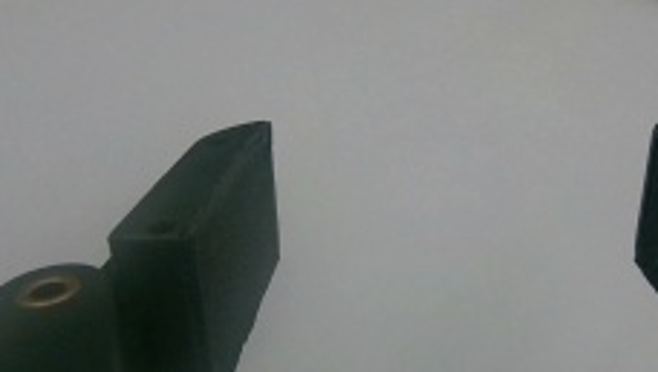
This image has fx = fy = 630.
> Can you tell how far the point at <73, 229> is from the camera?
20.7 cm
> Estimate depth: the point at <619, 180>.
23.2 cm
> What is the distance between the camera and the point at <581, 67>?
29.1 cm
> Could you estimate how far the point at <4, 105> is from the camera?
25.2 cm
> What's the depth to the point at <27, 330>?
7.2 cm
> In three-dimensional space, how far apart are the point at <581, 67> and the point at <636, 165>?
7.1 cm
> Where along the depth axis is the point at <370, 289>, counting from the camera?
19.2 cm
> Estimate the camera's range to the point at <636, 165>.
24.0 cm
